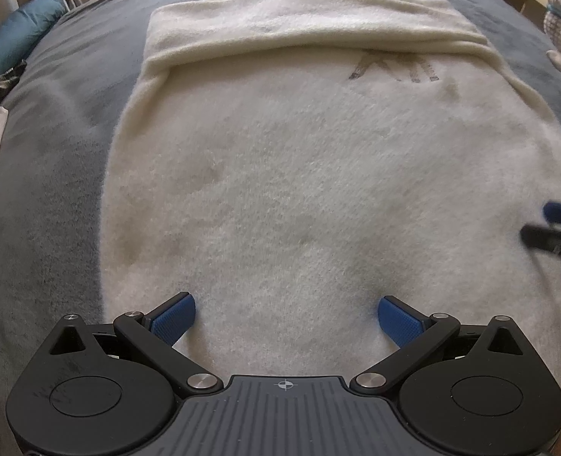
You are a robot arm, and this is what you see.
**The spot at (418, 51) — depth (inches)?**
9 inches

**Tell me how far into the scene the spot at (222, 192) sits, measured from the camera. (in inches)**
7 inches

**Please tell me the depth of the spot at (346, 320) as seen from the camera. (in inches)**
6 inches

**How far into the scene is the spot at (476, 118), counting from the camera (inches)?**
8 inches

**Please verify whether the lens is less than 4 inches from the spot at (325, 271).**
no

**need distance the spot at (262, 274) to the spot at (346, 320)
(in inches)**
2 inches

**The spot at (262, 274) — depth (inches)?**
6 inches

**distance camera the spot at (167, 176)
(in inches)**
7 inches

